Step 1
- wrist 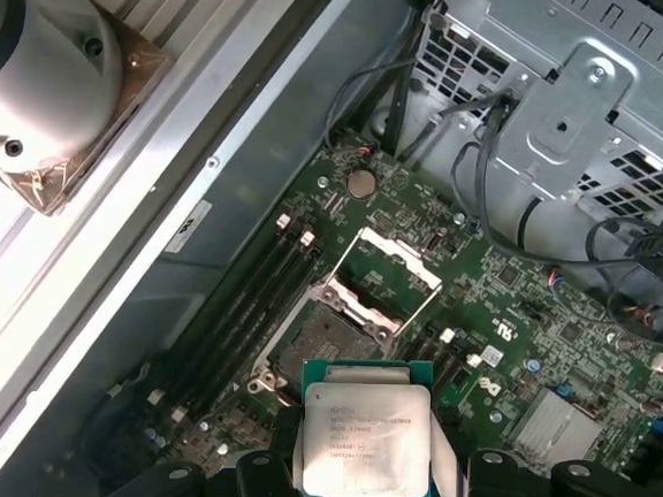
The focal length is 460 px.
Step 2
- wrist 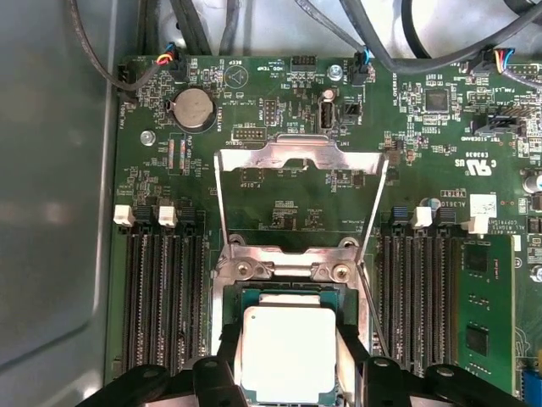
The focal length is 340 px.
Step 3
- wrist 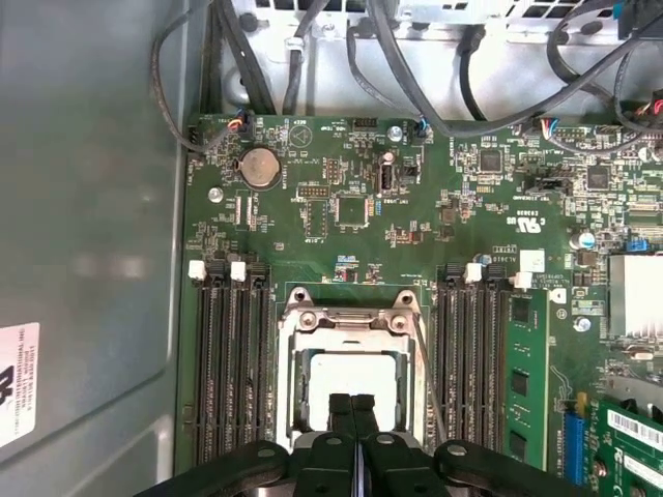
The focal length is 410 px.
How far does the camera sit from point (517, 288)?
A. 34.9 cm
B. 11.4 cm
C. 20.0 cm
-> C
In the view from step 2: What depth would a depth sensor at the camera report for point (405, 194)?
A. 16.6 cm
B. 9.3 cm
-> A
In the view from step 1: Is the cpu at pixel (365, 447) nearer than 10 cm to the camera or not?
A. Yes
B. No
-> B
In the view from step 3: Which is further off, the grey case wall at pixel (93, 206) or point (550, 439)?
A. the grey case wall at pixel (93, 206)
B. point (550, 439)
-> B
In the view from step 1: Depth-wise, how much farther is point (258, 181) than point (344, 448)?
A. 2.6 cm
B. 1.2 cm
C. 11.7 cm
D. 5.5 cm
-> C
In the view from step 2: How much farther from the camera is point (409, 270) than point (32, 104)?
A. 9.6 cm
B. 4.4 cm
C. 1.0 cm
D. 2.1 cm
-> B
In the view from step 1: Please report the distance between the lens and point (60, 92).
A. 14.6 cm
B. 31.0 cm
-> B
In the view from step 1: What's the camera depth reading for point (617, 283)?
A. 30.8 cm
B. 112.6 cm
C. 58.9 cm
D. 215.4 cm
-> A
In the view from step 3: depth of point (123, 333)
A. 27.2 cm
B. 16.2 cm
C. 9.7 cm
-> B
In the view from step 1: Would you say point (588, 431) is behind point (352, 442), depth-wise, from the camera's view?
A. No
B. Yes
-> B
